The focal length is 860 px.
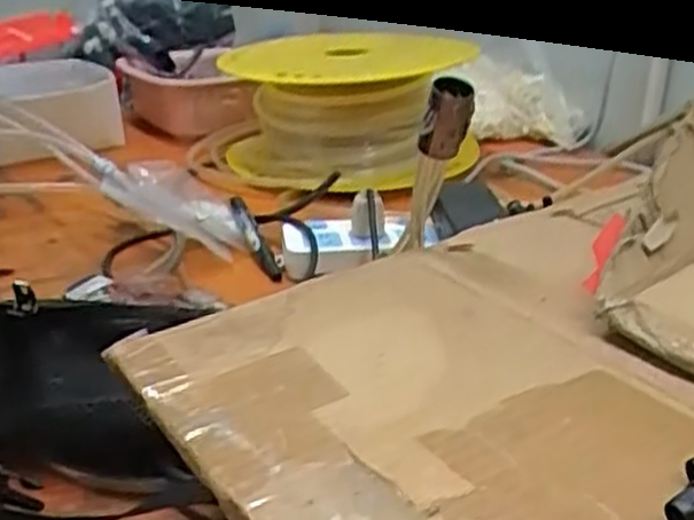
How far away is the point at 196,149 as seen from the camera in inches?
41.42

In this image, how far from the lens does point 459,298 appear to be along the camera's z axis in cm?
38.5

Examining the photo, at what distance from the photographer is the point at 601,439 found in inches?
11.23

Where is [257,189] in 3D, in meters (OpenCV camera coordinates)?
(-0.098, -0.077, 0.938)

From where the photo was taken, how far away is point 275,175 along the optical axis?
942 millimetres

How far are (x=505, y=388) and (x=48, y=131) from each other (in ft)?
2.23

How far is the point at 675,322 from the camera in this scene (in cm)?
33.2

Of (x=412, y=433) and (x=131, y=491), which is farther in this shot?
(x=131, y=491)

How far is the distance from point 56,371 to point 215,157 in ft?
1.88

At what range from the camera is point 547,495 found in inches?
10.27

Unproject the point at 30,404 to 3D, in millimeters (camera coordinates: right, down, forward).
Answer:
(-177, 81, 478)

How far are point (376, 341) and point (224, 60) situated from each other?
2.294ft

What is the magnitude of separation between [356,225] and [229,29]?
0.60 meters

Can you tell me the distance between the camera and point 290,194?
924mm

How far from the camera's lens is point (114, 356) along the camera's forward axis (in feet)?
1.19

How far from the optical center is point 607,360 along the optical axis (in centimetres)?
33.4

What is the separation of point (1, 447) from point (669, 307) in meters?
0.37

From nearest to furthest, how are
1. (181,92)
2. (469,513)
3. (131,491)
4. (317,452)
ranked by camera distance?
1. (469,513)
2. (317,452)
3. (131,491)
4. (181,92)

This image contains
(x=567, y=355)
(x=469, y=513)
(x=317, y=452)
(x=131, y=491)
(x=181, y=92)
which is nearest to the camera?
(x=469, y=513)

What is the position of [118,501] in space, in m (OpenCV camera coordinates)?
(-0.126, 0.133, 0.473)

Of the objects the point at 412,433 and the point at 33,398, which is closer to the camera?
the point at 412,433

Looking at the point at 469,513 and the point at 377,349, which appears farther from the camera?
the point at 377,349

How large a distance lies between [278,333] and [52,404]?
182 mm
